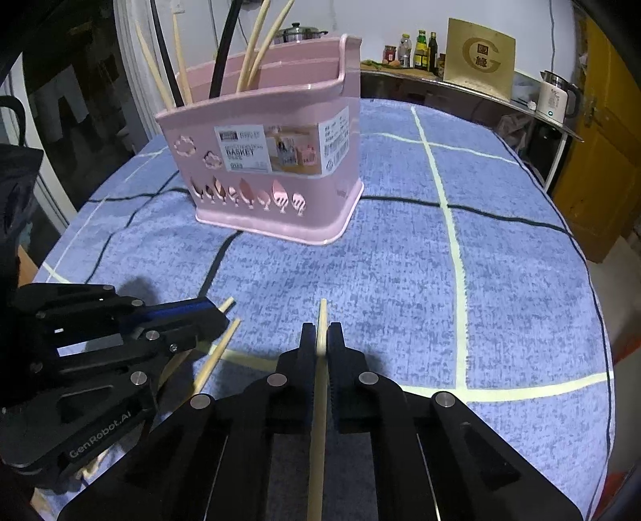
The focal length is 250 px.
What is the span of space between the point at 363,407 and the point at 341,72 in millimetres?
160

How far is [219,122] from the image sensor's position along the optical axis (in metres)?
0.124

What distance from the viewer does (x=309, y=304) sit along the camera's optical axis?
14.5cm

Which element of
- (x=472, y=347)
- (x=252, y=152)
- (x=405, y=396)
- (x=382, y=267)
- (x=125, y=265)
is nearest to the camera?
(x=405, y=396)

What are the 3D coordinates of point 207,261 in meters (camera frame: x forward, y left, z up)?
(0.174, 0.085, 0.006)

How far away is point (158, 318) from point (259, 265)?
0.080m

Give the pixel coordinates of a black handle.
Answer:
(224, 52)

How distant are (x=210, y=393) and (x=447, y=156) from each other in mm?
336

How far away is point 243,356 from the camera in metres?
0.128

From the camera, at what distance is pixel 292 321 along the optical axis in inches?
5.51

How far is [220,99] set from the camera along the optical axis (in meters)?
0.109

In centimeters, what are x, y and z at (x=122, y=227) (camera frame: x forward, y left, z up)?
(22.2, 23.4, 4.9)

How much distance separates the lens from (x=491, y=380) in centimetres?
10.2

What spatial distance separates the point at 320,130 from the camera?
116mm

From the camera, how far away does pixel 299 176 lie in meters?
0.141

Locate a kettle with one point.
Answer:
(555, 98)

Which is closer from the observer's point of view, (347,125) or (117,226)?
(347,125)

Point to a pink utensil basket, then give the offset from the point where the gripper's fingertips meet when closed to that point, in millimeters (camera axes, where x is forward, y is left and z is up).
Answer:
[188, 128], offset (5, 92, 134)

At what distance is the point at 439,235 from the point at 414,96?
129.6 cm

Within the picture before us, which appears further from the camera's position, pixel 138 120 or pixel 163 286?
pixel 138 120
